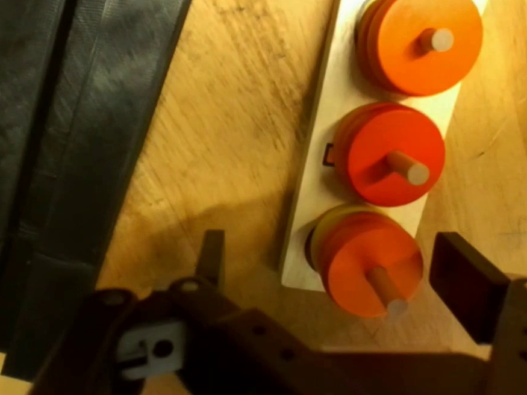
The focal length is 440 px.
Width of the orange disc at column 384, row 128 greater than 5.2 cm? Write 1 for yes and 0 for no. 0
